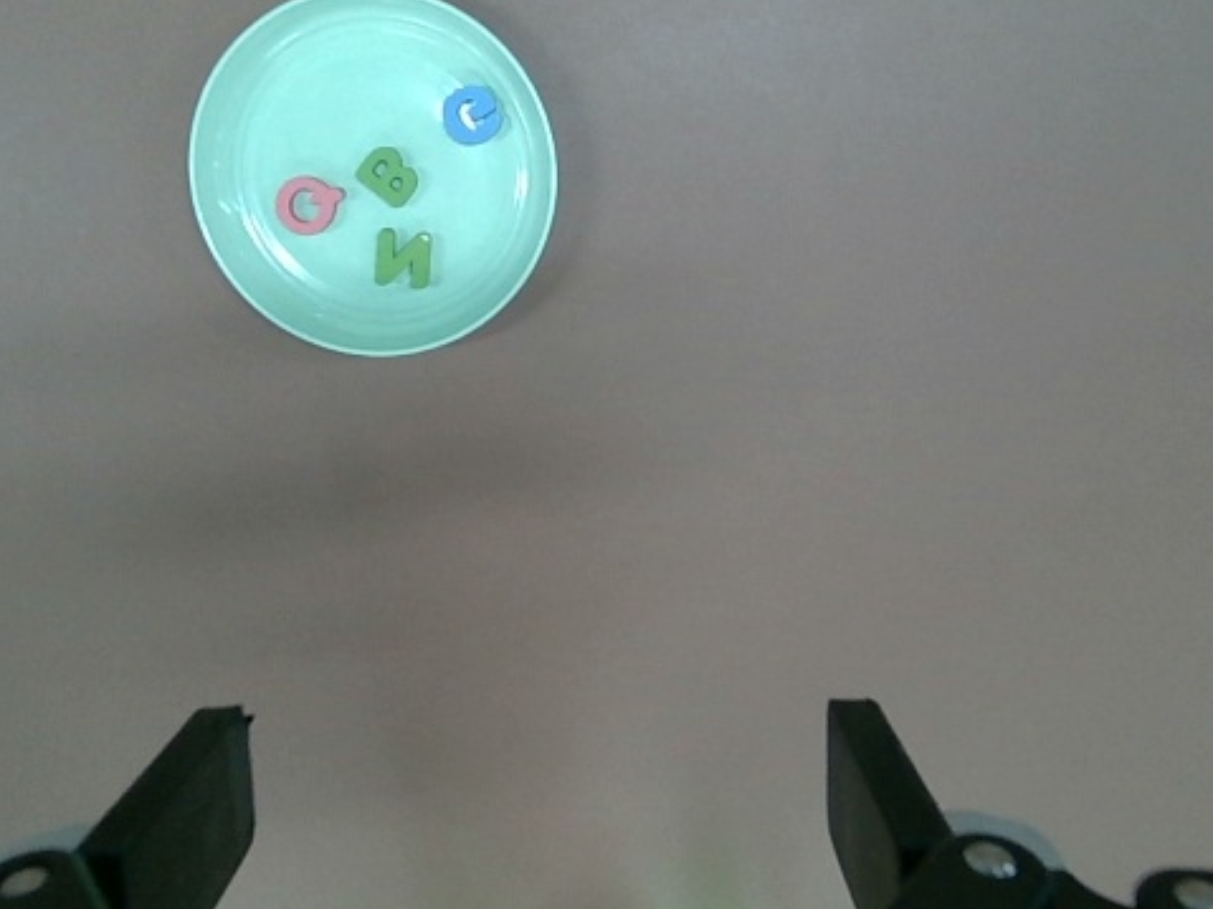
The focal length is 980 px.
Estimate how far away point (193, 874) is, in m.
0.128
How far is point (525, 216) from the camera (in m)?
0.552
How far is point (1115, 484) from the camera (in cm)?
60.4
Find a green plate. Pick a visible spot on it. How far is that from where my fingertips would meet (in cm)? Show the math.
Where the fingertips would meet: pixel (538, 720), depth ≈ 16.4 cm
Green plate: pixel (376, 163), depth ≈ 54.6 cm
Forward = object depth - fingertip depth = 54.6 - 16.4 = 38.2 cm
Right of the fingertips ≈ -11.6 cm
Down from the fingertips ≈ -17.1 cm
Distance = √(forward² + right² + down²) = √(38.2² + (-11.6)² + (-17.1)²) = 43.4 cm
